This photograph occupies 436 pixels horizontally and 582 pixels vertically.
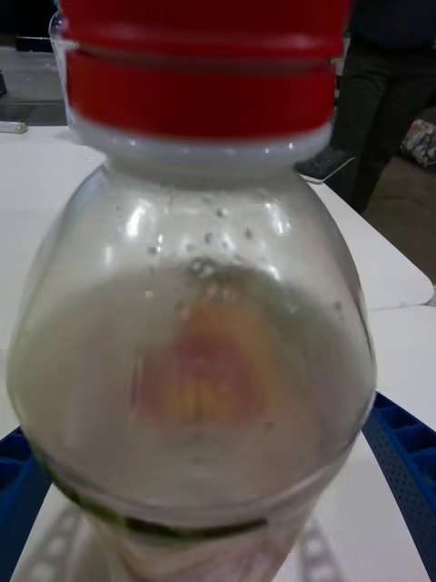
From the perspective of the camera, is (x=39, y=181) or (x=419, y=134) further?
(x=419, y=134)

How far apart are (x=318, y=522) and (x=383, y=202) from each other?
7.673 ft

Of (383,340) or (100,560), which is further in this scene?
(383,340)

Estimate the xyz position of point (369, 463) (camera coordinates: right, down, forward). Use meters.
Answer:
(0.089, 0.098, 0.204)

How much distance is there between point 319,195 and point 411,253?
148.1 centimetres

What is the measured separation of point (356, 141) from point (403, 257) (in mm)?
943

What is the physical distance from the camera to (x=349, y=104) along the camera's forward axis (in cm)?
108.4

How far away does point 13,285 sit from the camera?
1.023 ft

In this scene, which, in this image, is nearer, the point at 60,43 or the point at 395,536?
the point at 395,536

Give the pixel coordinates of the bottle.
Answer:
(195, 364)

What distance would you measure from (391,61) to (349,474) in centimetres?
120.7

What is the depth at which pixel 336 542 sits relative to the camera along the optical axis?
0.566ft

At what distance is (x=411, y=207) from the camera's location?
2.13 m

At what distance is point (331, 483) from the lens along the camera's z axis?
0.20 metres

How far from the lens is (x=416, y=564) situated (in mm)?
168

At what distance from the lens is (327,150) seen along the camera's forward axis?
586 mm

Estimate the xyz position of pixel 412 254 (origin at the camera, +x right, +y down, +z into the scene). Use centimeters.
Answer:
(96.0, -19.2, 171.3)

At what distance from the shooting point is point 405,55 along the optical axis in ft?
3.33
